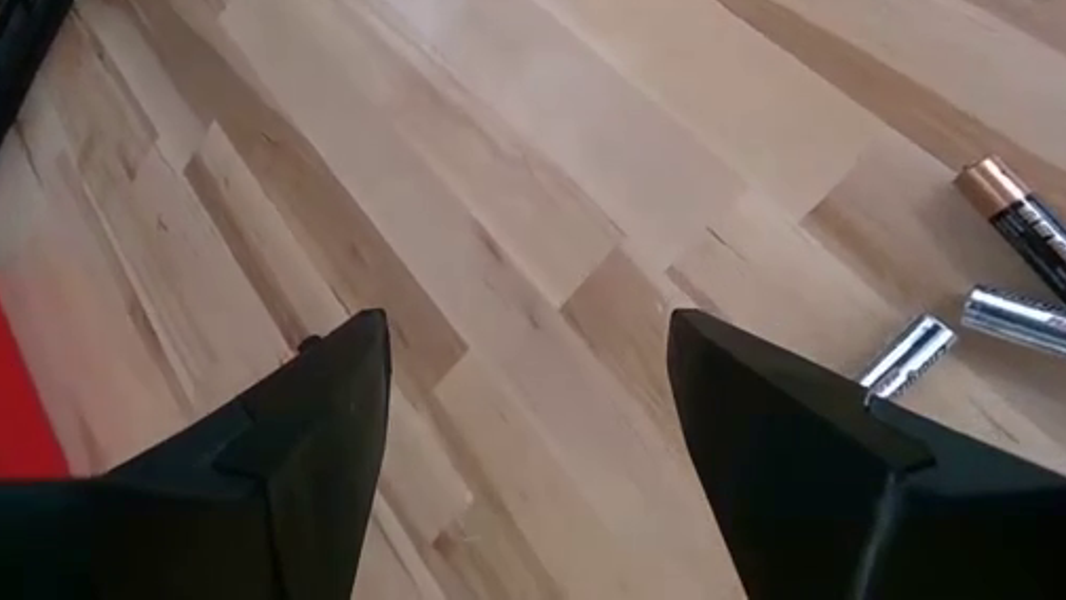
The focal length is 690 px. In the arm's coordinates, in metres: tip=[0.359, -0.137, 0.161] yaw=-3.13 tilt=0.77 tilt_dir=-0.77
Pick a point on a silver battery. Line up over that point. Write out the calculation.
Silver battery: at (923, 339)
Spot straight below the gripper: (769, 332)
Gap right in the picture ≈ 0.047 m
Gap up in the picture ≈ -0.002 m
Picture right, in the arm's axes = (cos(yaw), sin(yaw)) = (cos(-3.13), sin(-3.13)) = (-1.000, -0.012)
Picture up, in the arm's axes = (-sin(yaw), cos(yaw)) = (0.012, -1.000)
Move = gap right × picture right + gap up × picture up = 0.047 × (-1.000, -0.012) + (-0.002) × (0.012, -1.000) = (-0.047, 0.001) m
New position = tip + move = (0.359, -0.137) + (-0.047, 0.001) = (0.312, -0.136) m
Distance to move = √((-0.047)² + 0.001²) = 0.047 m
Lined up already (within 0.02 m)? 0.047 ≥ 0.02, so no
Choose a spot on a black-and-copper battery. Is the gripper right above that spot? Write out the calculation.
Black-and-copper battery: at (1037, 233)
Spot straight below the gripper: (769, 332)
Gap right in the picture ≈ 0.077 m
Gap up in the picture ≈ 0.028 m
Picture right, in the arm's axes = (cos(yaw), sin(yaw)) = (cos(-3.13), sin(-3.13)) = (-1.000, -0.012)
Picture up, in the arm's axes = (-sin(yaw), cos(yaw)) = (0.012, -1.000)
Move = gap right × picture right + gap up × picture up = 0.077 × (-1.000, -0.012) + 0.028 × (0.012, -1.000) = (-0.077, -0.029) m
New position = tip + move = (0.359, -0.137) + (-0.077, -0.029) = (0.282, -0.166) m
Distance to move = √((-0.077)² + (-0.029)²) = 0.082 m
Lined up (within 0.02 m)? 0.082 ≥ 0.02, so no
